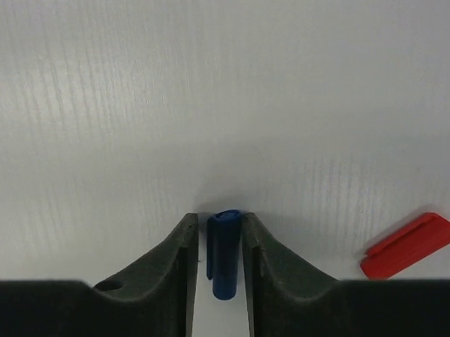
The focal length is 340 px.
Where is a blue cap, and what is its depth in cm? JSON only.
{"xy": [225, 224], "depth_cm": 14.1}
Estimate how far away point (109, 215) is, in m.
0.15
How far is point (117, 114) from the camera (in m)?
0.14
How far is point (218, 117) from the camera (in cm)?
13.8
